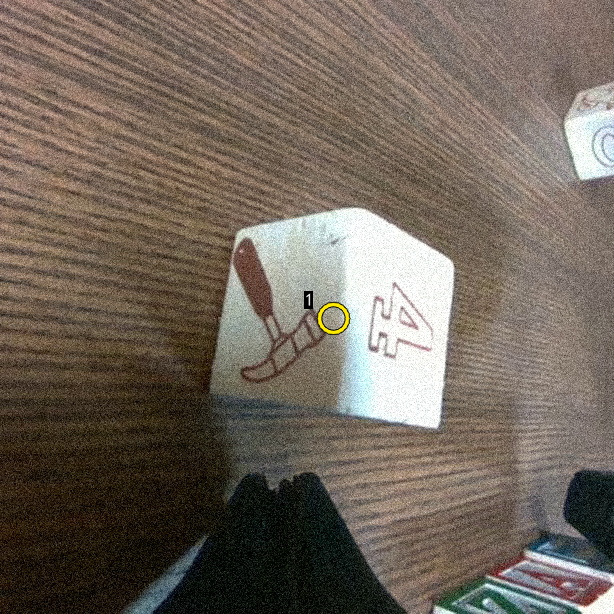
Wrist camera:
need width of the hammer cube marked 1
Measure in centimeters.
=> Approximately 3.9 centimeters
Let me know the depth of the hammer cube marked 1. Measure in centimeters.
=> Approximately 7.9 centimeters
